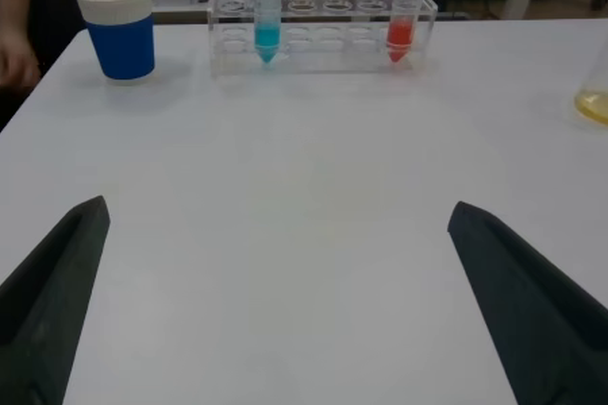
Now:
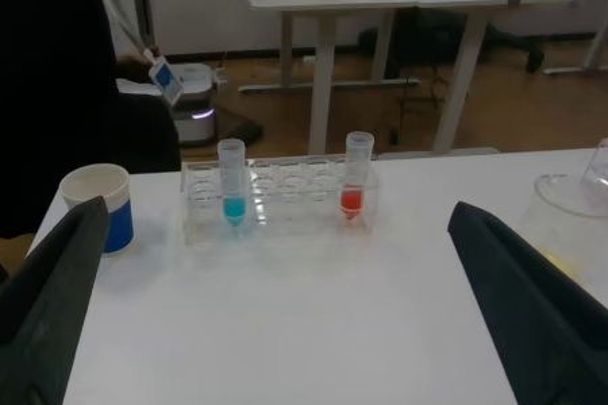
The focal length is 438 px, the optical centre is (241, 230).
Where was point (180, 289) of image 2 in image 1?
[203, 111]
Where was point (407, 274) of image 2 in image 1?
[459, 108]
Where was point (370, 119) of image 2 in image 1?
hidden
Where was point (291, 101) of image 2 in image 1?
hidden
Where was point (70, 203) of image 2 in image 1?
[87, 6]
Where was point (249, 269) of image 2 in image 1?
[280, 98]
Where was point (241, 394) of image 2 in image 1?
[267, 195]
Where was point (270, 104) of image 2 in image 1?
hidden
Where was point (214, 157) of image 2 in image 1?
hidden
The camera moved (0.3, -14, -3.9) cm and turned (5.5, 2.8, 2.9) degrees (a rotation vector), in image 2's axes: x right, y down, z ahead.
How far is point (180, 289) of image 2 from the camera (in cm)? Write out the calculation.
Match in image 1: (203, 111)
Lens distortion: small
Without the rotation = (203, 111) rotated by (-5.5, -2.8, -2.9) degrees = (177, 157)
Shift in y = 157 - 289 = -132 px
Pixels from centre = 157 - 230 = -73 px
Depth = (focal length * move down - pixels from centre * move ahead) / shift = (438 * (-14) - (-73) * (-3.9)) / (-132) = (-6132 - 284.7) / (-132) = -6416.7 / (-132) = 48.6 cm
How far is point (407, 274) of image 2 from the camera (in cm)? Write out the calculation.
Match in image 1: (459, 108)
Lens distortion: small
Without the rotation = (459, 108) rotated by (-5.5, -2.8, -2.9) degrees = (423, 145)
Shift in y = 145 - 274 = -129 px
Pixels from centre = 145 - 230 = -85 px
Depth = (focal length * move down - pixels from centre * move ahead) / shift = (438 * (-14) - (-85) * (-3.9)) / (-129) = (-6132 - 331.5) / (-129) = -6463.5 / (-129) = 50.1 cm
